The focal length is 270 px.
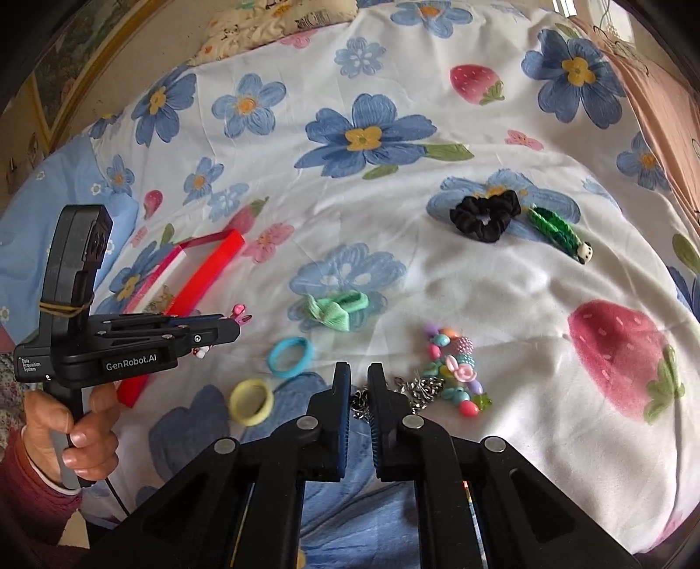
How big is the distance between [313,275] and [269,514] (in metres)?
0.24

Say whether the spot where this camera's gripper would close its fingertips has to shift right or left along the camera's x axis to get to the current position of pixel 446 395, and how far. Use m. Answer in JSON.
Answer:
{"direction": "right", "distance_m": 0.054}

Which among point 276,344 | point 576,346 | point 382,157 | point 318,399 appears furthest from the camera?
point 382,157

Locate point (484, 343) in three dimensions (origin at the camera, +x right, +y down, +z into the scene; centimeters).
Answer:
(8.7, 2.9, 16.5)

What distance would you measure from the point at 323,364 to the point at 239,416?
0.240 ft

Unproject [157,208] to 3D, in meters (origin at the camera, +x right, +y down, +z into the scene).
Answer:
(-0.601, -0.276, 0.620)

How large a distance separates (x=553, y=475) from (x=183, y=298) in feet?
1.28

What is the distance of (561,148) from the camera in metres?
0.35

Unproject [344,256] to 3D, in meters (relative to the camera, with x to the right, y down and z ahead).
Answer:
(-0.011, -0.044, 0.272)

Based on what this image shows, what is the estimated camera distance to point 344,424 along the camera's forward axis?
0.08 m

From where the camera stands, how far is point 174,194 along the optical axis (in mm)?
600

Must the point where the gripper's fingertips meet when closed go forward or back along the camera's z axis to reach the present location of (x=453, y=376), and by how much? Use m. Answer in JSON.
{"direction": "forward", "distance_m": 0.023}

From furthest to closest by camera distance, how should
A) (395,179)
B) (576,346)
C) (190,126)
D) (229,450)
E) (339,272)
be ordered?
1. (190,126)
2. (395,179)
3. (339,272)
4. (576,346)
5. (229,450)

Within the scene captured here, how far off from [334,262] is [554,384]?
0.724ft

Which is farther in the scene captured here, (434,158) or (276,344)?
(434,158)

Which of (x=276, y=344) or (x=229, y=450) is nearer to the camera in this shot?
(x=229, y=450)

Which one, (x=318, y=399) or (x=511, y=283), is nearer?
(x=318, y=399)

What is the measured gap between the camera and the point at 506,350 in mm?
155

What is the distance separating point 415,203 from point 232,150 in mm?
510

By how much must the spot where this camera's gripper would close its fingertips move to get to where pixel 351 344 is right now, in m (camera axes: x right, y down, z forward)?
(-0.004, -0.003, 0.070)

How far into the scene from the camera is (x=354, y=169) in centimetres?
42.3

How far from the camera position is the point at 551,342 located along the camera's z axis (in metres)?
0.14

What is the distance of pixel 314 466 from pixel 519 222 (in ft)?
0.90

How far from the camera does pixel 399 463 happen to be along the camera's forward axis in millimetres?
63

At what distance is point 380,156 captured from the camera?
0.42 m

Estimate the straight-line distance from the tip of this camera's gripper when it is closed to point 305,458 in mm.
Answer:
66

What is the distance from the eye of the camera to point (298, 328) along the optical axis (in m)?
0.23
